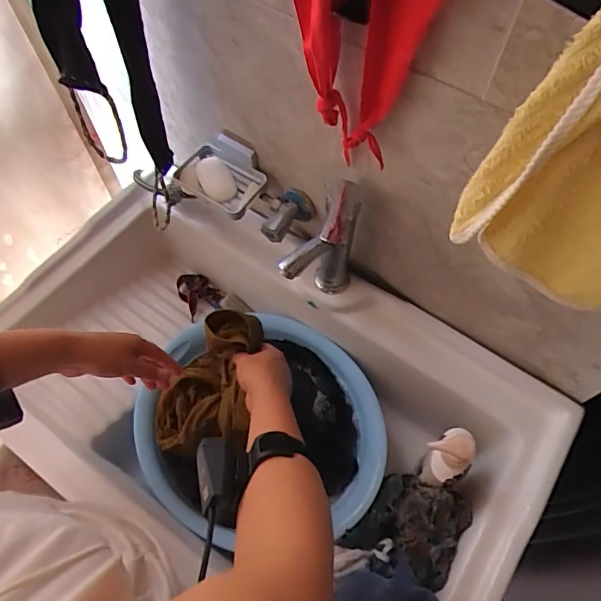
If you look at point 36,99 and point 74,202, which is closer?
point 36,99

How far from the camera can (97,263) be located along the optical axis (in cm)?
89.5

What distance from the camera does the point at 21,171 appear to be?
0.75 meters

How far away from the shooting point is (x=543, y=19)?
375 millimetres

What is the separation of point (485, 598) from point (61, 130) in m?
0.87

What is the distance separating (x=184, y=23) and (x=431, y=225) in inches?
15.62

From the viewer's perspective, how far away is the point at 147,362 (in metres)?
0.61

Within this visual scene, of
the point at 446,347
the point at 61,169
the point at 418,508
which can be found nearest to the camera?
the point at 418,508

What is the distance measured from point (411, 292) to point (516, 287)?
0.17 metres

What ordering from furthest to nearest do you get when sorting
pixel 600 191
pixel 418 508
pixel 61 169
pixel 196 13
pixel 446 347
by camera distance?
pixel 61 169
pixel 446 347
pixel 418 508
pixel 196 13
pixel 600 191

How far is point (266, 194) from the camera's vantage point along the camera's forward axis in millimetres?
739

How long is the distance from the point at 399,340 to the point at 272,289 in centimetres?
22.0

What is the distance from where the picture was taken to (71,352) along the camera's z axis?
0.54 meters

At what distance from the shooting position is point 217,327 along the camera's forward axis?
0.66 metres

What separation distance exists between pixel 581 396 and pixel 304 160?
1.639 ft

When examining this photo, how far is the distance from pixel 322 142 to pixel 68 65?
0.30 meters

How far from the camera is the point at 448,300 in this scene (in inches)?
28.25

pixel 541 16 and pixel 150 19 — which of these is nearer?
pixel 541 16

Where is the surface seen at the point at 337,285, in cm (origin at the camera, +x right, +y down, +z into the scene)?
(5.6, -2.3, 75.1)

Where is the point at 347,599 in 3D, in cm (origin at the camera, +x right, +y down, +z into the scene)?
(5.3, 34.1, 56.1)

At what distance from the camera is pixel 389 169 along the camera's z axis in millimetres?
580

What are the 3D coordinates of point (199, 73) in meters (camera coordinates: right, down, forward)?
(-0.137, -0.306, 0.663)

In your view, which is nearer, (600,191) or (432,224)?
(600,191)
